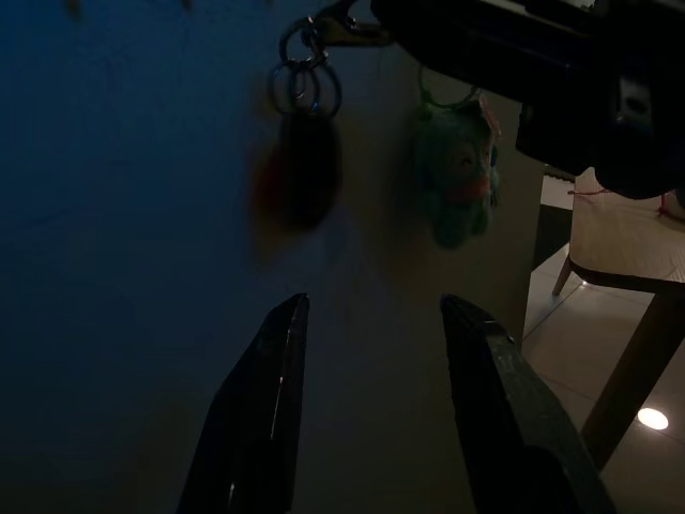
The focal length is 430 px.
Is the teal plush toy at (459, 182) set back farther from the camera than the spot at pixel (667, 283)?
no
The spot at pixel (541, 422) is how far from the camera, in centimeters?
6.8
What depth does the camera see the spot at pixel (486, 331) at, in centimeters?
8.7
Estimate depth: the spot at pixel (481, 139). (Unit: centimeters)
29.4
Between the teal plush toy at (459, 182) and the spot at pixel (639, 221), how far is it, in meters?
0.439
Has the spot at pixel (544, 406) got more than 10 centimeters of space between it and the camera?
no
